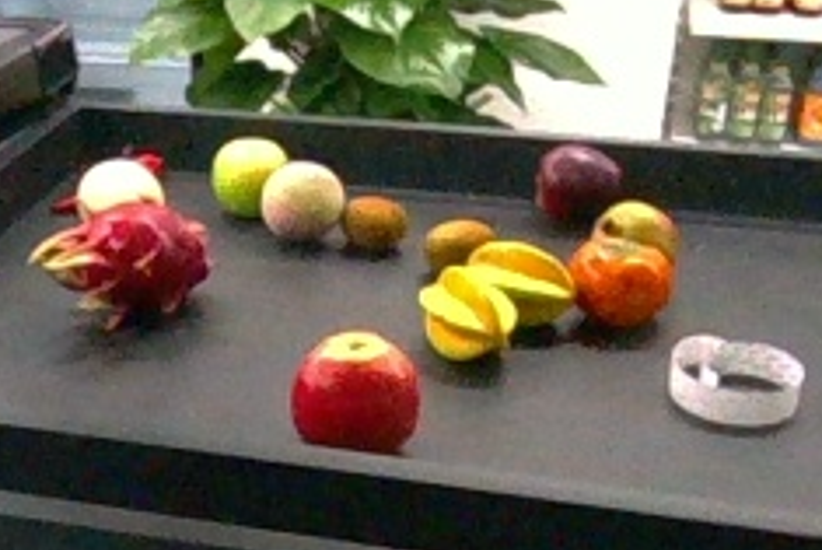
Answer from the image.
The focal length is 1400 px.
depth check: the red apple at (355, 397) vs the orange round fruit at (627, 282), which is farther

orange round fruit

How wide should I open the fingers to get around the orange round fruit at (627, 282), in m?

0.081

